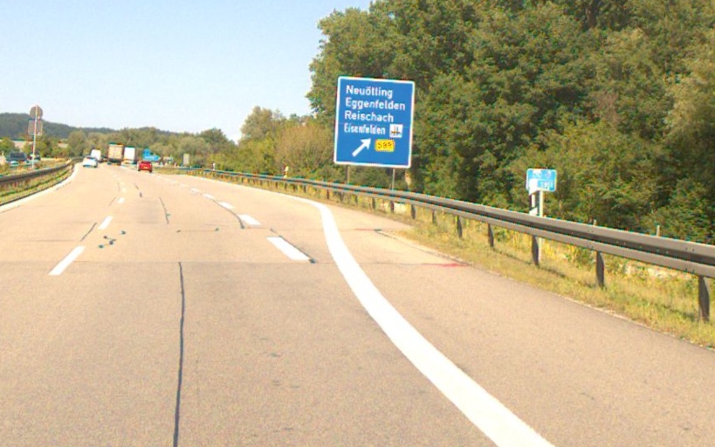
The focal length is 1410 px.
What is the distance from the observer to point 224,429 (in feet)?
26.7

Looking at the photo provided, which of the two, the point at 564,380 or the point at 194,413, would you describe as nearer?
the point at 194,413

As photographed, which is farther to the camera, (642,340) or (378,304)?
(378,304)

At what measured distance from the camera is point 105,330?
12792mm

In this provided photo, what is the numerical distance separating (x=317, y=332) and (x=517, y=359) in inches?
87.6

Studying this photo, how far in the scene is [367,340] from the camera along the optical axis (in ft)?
40.5

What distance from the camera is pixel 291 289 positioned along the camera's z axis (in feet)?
56.1

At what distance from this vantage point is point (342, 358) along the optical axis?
11.1m

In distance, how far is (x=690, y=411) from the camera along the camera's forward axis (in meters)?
9.02

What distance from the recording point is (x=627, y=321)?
45.8ft

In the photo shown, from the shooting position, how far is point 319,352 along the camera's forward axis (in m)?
11.5

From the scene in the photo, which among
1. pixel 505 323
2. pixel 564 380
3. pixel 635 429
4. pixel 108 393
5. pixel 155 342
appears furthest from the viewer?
pixel 505 323

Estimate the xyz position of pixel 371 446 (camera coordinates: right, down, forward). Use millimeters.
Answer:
(70, 1153, 7747)

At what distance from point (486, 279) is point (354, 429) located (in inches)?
426

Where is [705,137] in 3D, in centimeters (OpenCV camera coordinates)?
(1581, -377, 6577)

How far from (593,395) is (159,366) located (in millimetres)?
3189

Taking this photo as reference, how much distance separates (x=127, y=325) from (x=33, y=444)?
5.65m

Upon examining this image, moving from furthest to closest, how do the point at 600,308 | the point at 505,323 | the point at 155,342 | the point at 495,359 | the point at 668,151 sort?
the point at 668,151 > the point at 600,308 > the point at 505,323 > the point at 155,342 > the point at 495,359

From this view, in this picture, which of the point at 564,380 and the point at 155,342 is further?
the point at 155,342

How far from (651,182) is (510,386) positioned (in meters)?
57.3

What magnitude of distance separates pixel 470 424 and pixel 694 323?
5951mm

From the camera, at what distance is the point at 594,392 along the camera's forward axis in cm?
971

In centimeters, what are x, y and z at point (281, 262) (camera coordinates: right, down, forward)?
(-115, 56, 2125)
